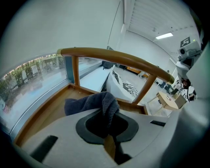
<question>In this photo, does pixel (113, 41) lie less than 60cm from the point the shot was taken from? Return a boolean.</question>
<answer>false</answer>
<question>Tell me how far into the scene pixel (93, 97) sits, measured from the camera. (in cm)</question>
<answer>11.1cm</answer>
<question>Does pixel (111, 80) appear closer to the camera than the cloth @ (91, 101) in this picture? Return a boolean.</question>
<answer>false</answer>
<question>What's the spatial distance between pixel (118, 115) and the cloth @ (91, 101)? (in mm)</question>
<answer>62mm</answer>
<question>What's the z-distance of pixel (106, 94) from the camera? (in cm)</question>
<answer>10.7cm</answer>
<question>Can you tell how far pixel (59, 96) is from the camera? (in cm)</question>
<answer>12.7cm</answer>
